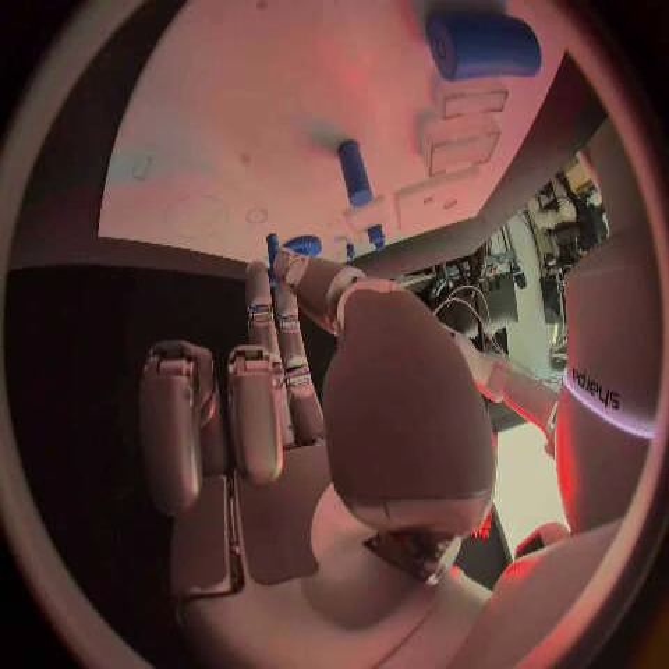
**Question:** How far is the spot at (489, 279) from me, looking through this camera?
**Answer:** 117.9 cm.

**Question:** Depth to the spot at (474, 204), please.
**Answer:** 23.0 cm.

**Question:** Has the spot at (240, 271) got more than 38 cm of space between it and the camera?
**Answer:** No.

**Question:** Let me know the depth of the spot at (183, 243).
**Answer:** 16.0 cm.

